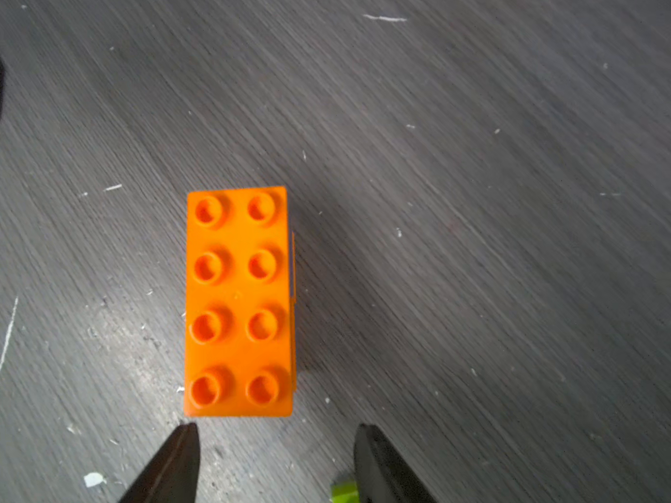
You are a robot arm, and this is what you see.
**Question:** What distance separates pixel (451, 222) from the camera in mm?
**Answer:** 166

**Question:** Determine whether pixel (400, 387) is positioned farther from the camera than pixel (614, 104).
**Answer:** no

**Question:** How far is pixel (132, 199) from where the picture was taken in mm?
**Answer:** 160

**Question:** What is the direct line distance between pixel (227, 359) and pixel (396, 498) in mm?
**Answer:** 51

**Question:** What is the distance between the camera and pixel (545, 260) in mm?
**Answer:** 165

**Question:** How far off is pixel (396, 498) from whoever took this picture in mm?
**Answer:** 75

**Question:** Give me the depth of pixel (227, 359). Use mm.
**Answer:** 87

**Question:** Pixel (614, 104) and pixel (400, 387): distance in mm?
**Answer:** 162

